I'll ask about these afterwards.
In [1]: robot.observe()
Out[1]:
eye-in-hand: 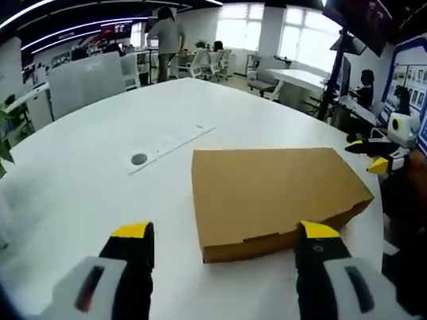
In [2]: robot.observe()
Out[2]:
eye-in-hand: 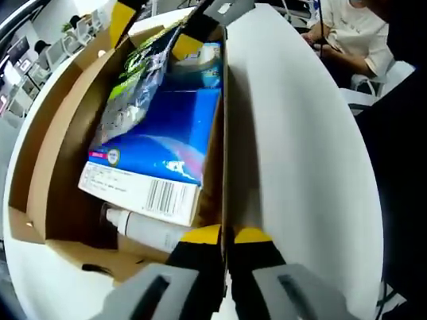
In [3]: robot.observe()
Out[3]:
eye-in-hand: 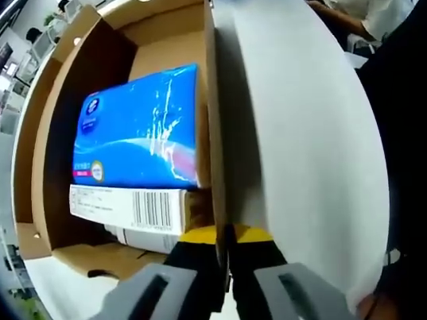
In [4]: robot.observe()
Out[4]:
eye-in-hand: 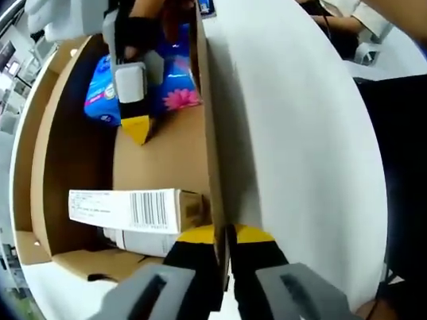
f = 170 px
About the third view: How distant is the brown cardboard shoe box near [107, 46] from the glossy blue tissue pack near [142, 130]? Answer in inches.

6.9 inches

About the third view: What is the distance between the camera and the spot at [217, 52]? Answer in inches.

7.3 inches

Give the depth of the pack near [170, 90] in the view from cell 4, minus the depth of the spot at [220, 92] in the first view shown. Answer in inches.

-26.3 inches

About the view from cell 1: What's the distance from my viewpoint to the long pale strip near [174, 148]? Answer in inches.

16.4 inches

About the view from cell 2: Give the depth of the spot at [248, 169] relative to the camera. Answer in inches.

7.1 inches

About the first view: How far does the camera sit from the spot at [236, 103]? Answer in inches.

27.7 inches

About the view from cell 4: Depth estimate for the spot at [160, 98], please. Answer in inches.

5.9 inches

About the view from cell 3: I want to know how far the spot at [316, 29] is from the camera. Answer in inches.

6.7 inches

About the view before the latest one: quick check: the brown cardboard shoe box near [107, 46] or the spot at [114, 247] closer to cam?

The spot at [114, 247]

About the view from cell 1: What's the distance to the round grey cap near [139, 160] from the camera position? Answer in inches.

14.7 inches

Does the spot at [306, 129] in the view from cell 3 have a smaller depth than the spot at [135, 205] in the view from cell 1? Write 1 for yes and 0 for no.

1

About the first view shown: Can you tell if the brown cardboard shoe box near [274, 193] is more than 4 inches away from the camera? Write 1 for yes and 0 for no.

1

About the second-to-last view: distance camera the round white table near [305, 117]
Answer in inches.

6.1 inches

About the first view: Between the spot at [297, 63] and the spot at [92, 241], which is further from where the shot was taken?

The spot at [297, 63]

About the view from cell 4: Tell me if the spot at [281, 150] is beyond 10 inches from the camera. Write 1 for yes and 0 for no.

0

